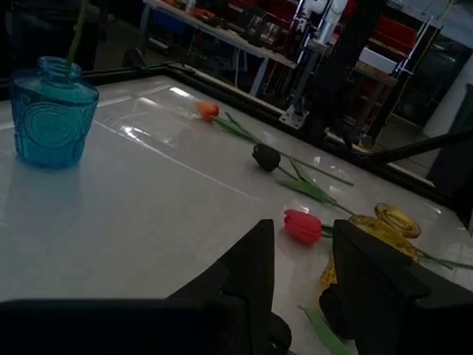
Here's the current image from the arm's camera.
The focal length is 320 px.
1. Which is it in the photo: is the red flower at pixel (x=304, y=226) up or down from the leaf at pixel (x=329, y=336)?
up
2. Is the leaf positioned right of where the gripper is?
yes
